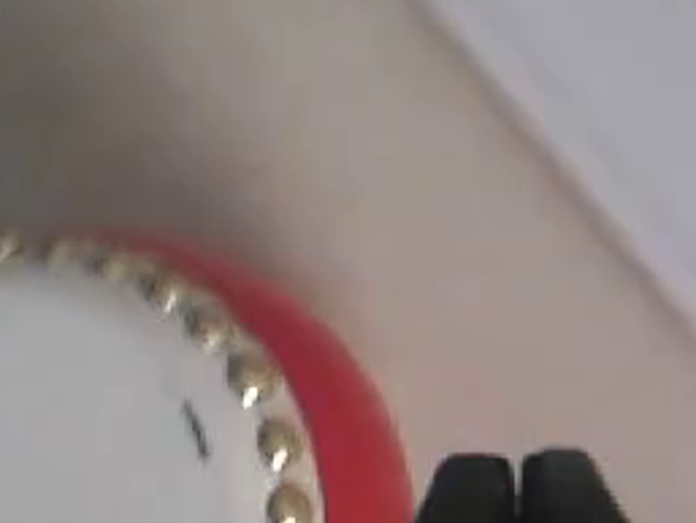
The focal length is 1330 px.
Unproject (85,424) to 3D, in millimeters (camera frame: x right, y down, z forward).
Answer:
(-47, 29, 252)

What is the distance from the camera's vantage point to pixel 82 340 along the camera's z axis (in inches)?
10.07

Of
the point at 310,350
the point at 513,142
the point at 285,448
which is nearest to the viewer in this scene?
the point at 285,448

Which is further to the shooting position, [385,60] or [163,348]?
[385,60]

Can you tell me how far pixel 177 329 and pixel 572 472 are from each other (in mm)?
155

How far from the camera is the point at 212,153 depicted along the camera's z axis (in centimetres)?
36.8

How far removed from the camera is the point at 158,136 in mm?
373

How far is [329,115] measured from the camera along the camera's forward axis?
0.36 metres

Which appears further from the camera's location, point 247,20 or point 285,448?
point 247,20

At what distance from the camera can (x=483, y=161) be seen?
0.35 metres

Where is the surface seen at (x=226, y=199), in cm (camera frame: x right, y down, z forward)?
(-3.3, -1.7, 36.5)

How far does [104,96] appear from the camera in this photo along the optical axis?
0.38 meters

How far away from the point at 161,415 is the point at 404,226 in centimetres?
11.9

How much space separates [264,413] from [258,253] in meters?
0.11

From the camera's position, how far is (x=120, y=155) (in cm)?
37.5

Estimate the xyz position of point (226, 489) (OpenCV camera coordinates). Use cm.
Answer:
(-2.1, 4.0, 24.3)

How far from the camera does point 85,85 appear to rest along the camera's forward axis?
1.250ft

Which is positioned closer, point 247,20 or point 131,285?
point 131,285

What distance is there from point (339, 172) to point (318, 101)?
0.02 m

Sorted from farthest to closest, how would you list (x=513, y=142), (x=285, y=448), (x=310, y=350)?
(x=513, y=142) > (x=310, y=350) > (x=285, y=448)

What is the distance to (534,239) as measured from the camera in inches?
13.49

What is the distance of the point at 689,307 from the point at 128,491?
15.1 cm

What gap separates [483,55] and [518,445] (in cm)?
10.3
